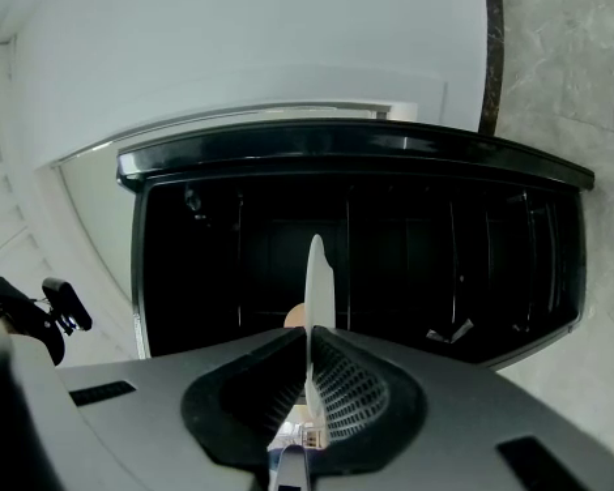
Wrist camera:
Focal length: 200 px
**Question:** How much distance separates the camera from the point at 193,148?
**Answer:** 9.0 in or so.

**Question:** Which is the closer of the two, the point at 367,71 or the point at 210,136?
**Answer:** The point at 210,136 is nearer the lens.

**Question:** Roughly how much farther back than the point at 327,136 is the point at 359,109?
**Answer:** It's 21.1 in farther away.

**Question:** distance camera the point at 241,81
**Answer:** The camera is 21.2 in from the point at 241,81.

